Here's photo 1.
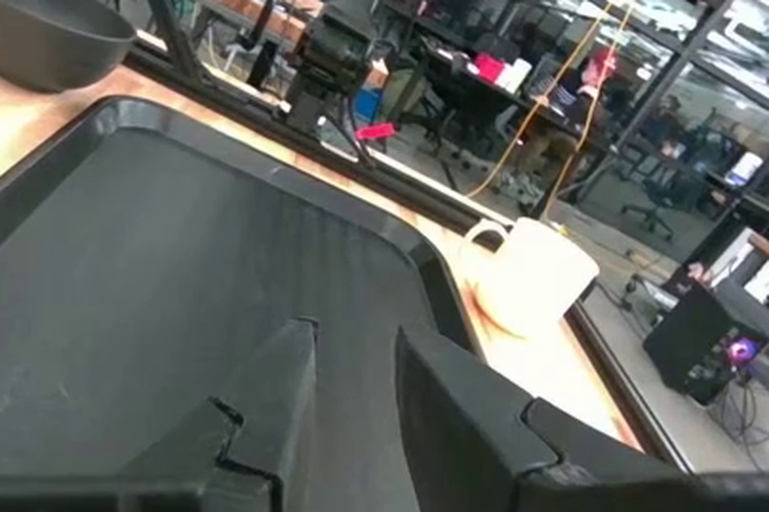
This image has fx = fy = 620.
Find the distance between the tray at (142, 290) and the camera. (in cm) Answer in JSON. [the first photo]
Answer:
{"value_cm": 37.6}
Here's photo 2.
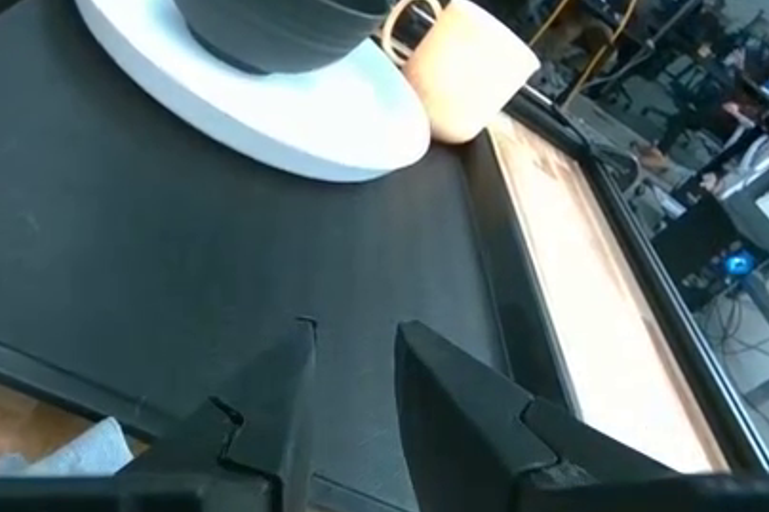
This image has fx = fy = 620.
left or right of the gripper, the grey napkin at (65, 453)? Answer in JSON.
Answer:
{"value": "left"}
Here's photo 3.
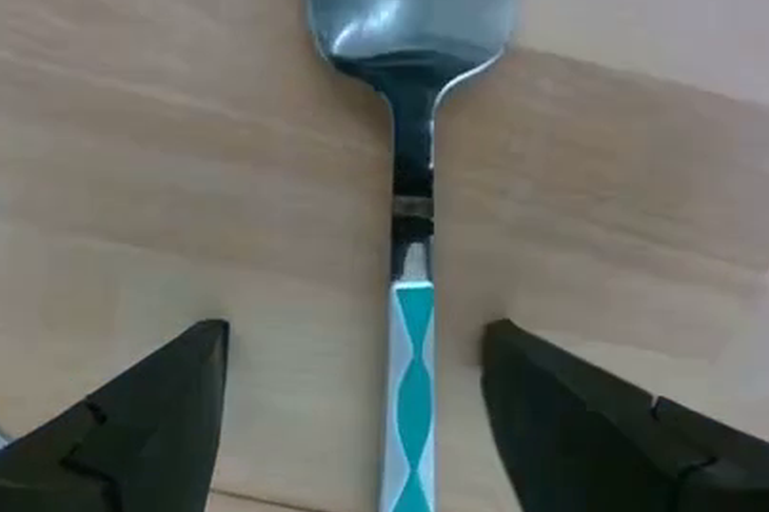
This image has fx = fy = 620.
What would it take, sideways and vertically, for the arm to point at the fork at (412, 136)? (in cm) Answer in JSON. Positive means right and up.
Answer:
{"right_cm": 0.5, "up_cm": 3.9}
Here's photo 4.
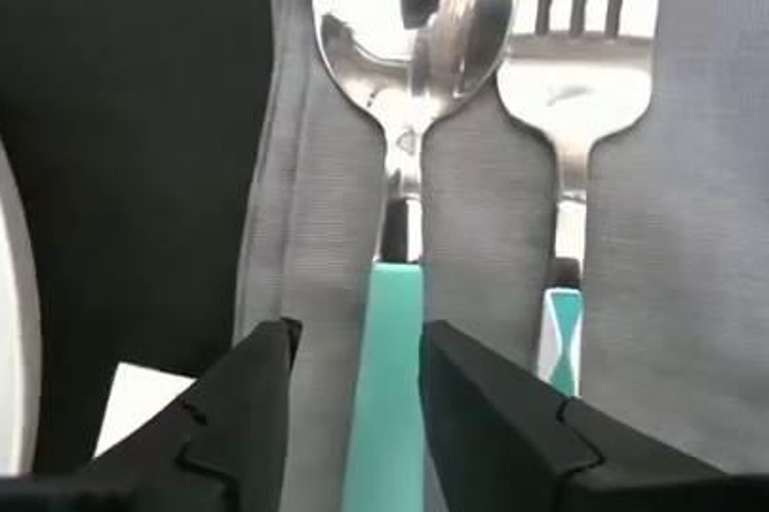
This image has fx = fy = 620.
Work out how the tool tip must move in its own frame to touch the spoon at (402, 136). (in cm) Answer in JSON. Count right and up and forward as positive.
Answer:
{"right_cm": 0.9, "up_cm": 3.2, "forward_cm": 3.3}
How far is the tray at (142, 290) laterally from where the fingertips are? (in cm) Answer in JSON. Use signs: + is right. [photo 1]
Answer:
{"right_cm": -11.1}
